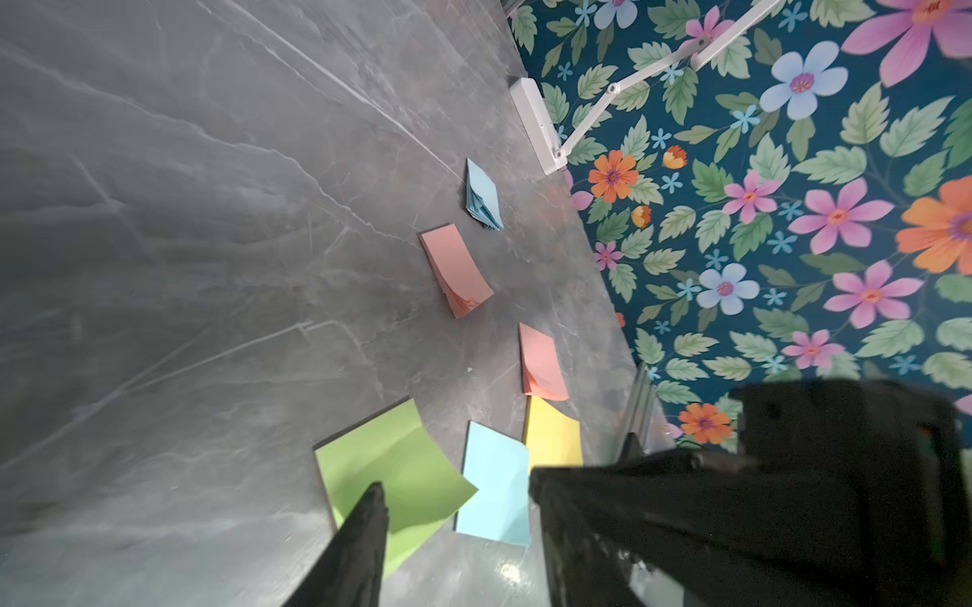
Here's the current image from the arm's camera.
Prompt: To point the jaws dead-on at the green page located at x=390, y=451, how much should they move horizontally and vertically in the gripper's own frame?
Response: 5 cm to the left, then 9 cm down

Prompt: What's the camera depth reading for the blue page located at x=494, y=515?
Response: 28 cm

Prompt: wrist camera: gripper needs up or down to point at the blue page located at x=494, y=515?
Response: down

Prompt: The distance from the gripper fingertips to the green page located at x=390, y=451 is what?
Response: 14 cm

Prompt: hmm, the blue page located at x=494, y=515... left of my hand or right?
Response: right

